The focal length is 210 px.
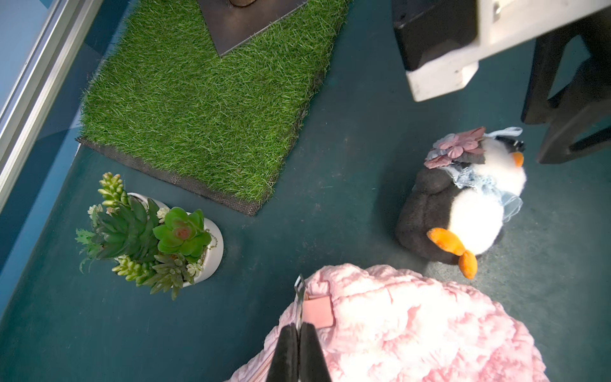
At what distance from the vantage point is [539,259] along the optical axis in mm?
201

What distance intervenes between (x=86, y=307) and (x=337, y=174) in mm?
381

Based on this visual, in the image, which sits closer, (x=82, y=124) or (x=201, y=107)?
(x=201, y=107)

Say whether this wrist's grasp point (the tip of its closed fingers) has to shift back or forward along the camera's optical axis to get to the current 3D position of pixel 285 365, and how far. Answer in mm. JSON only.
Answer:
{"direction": "back", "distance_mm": 28}

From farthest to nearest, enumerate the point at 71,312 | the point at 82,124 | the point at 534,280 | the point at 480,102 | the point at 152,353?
the point at 82,124, the point at 71,312, the point at 152,353, the point at 480,102, the point at 534,280

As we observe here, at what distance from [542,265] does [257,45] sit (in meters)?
0.402

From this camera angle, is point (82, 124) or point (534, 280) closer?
point (534, 280)

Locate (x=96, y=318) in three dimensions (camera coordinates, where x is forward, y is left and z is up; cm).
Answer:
(28.9, 28.0, -14.5)

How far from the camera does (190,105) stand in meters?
0.303

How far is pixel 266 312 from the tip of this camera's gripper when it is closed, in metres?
0.167

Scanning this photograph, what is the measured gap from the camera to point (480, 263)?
21.0 cm

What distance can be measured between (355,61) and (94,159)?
0.411 meters

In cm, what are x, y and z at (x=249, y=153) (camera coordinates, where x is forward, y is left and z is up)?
(27.3, 6.8, 6.0)

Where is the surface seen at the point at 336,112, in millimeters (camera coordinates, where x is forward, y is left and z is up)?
(264, -43, 107)

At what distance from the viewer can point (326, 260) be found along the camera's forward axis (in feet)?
0.785

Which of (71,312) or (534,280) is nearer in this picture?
(534,280)

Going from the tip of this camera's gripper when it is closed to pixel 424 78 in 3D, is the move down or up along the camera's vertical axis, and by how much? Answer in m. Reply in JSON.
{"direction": "up", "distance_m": 0.105}

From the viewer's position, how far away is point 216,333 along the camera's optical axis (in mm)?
252

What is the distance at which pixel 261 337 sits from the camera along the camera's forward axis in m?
0.241

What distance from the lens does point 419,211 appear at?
0.599ft

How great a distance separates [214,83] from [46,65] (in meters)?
0.220

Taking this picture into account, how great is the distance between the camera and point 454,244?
0.161 meters

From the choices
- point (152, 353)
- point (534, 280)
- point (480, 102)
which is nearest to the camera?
point (534, 280)

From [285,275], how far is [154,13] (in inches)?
17.26

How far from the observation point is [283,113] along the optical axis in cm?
27.2

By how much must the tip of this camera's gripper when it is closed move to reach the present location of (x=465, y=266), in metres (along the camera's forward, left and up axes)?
(0.068, -0.125, 0.006)

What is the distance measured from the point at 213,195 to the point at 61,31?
30.1cm
